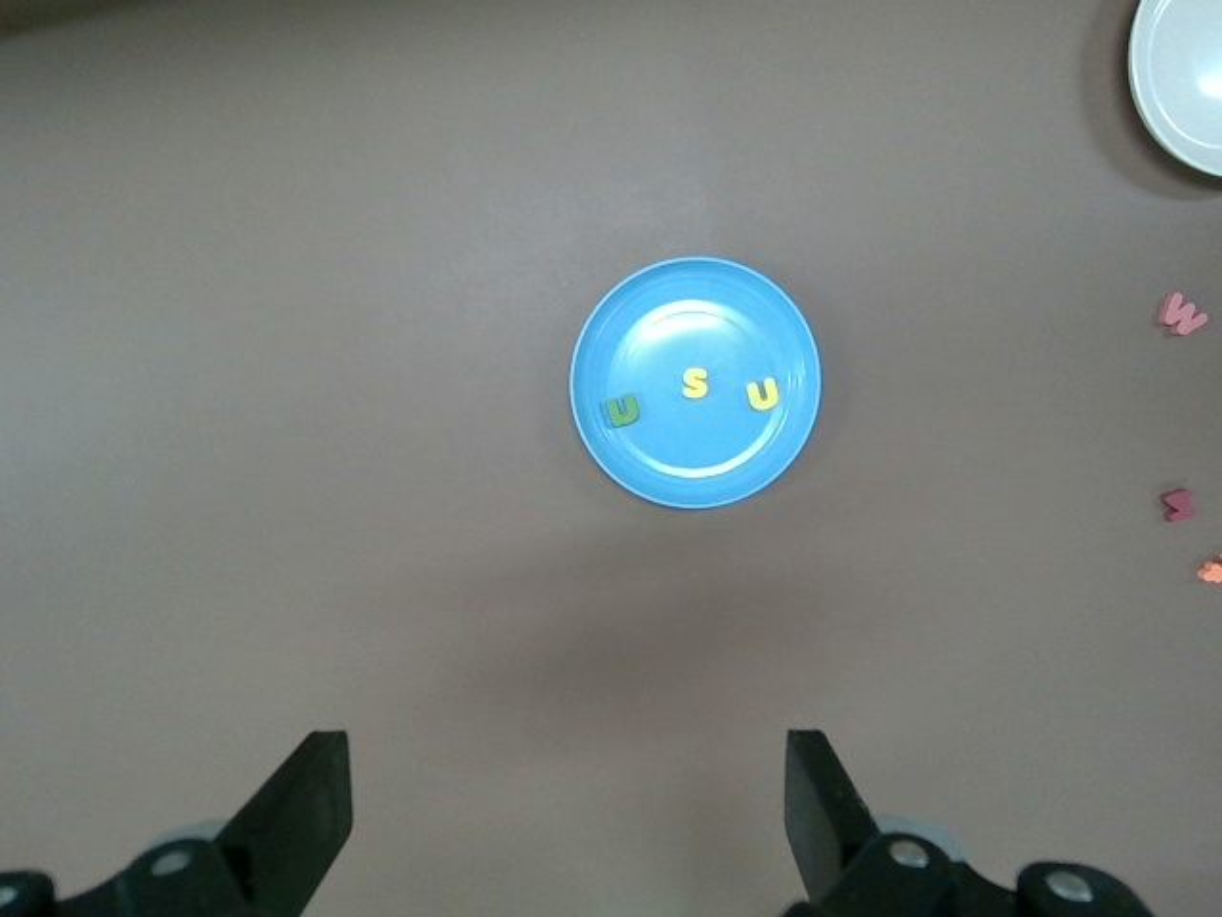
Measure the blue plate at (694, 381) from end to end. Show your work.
Real span ≈ 19.6 cm
Edges: (695, 258), (695, 507)
Span in pixels = 507 - 258 = 249 px
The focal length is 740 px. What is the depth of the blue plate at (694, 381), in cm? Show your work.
Distance = focal length × real span / span in pixels = 740 × 19.6 / 249 = 58.2 cm
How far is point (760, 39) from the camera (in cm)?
57.5
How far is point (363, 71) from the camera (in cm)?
57.9
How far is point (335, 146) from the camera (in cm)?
58.6
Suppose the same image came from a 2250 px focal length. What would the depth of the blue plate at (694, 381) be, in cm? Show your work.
Distance = focal length × real span / span in pixels = 2250 × 19.6 / 249 = 177.1 cm
